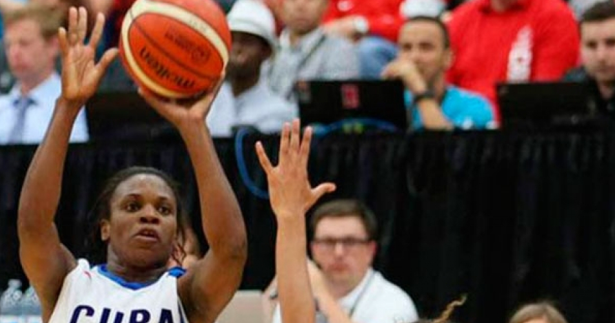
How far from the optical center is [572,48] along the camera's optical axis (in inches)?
628

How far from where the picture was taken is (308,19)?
17.0 meters

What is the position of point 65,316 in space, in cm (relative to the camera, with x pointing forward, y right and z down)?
(894, -76, 49)

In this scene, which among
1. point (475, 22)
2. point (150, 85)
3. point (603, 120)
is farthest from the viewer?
point (475, 22)

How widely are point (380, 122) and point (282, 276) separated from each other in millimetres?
6952

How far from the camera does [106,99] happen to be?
15165 millimetres

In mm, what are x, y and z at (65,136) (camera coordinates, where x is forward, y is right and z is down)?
(8903, -762, -78)

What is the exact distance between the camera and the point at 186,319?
8.97 metres

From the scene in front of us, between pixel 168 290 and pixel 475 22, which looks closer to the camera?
pixel 168 290

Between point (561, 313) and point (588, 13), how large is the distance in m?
1.86

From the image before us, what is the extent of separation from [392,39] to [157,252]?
8114 mm

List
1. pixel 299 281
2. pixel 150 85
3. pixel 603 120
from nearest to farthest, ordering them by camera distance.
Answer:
pixel 299 281 → pixel 150 85 → pixel 603 120

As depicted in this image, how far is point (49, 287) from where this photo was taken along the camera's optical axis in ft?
29.6

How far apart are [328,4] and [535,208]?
3.68 metres

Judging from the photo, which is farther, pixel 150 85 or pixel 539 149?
pixel 539 149

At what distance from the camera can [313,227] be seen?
14341 mm

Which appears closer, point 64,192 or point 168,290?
point 168,290

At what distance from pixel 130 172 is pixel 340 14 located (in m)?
8.59

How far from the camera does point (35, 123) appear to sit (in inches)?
634

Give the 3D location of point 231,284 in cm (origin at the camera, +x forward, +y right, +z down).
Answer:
(890, -24, 39)

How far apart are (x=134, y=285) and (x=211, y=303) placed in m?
0.28

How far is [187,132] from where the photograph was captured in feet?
29.0

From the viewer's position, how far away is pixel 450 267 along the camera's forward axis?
14.2m
